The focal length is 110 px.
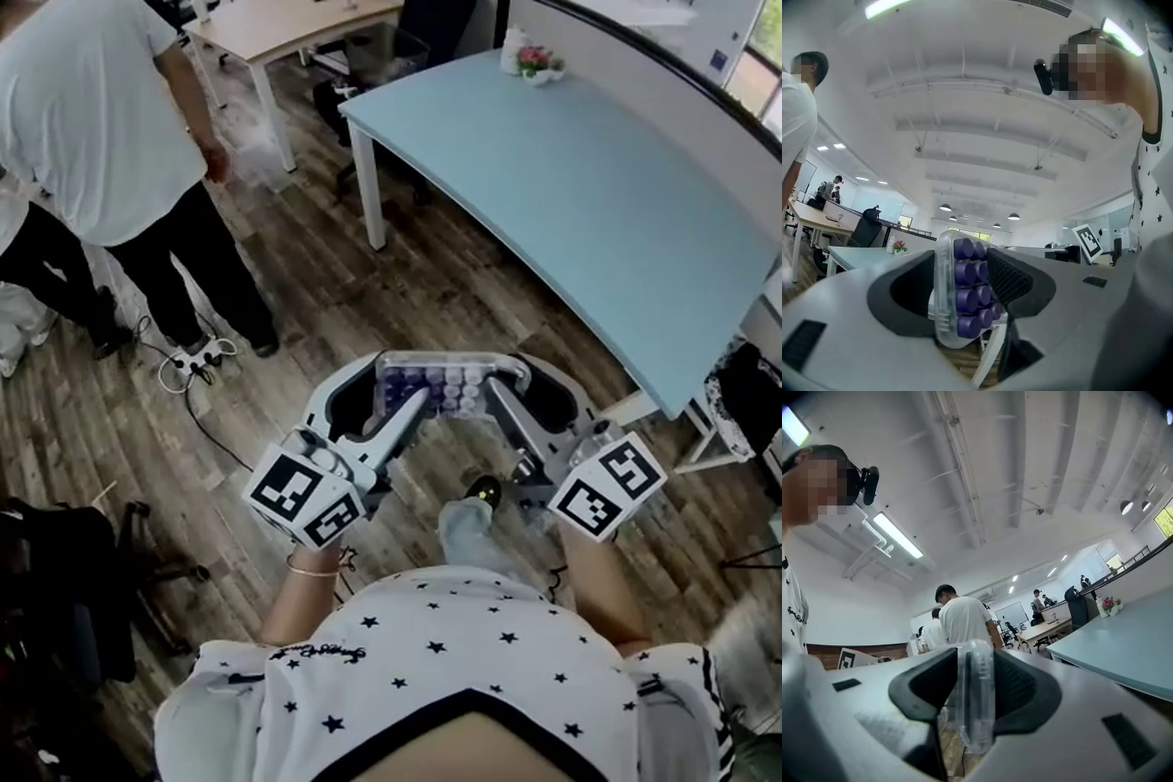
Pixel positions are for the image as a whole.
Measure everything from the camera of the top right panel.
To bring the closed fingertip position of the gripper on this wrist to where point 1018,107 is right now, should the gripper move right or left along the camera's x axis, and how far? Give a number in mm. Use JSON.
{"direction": "right", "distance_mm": 910}

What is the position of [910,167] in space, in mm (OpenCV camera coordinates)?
(-2523, -1065, 3810)

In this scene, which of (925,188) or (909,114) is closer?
(909,114)

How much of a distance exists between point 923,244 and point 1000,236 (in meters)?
5.995

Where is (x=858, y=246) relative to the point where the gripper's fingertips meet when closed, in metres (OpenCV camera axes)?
(-1.335, 0.556, 0.741)

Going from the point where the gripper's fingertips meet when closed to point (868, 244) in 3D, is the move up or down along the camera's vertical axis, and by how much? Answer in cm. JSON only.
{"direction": "down", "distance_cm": 50.3}

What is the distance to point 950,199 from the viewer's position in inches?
259.18

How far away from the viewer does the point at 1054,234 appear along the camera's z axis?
3.926 meters

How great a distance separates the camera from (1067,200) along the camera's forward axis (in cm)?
353.1

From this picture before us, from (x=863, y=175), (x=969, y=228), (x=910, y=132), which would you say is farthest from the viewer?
(x=969, y=228)

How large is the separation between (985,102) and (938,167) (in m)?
3.222

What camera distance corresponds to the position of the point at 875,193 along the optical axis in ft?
15.033

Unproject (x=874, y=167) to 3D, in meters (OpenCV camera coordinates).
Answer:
(-2.614, -0.729, 2.227)

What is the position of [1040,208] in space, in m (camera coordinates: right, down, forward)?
(2.912, 0.612, 5.084)

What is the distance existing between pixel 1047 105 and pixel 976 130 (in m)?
1.654

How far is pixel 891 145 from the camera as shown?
2.608 m

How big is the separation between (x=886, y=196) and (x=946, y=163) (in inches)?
144.71

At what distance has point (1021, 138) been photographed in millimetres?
2694

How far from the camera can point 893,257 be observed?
2.724 ft

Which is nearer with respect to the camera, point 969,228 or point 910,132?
point 910,132

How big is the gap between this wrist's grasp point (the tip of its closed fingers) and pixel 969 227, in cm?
663.2

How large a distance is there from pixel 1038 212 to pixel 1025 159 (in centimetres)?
283.4

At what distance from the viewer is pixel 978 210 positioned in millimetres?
6667

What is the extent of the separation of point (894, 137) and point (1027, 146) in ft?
12.635

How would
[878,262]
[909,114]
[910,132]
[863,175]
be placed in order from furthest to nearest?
[863,175], [910,132], [909,114], [878,262]

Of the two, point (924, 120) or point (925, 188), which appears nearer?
point (924, 120)

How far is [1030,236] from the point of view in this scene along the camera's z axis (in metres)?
5.311
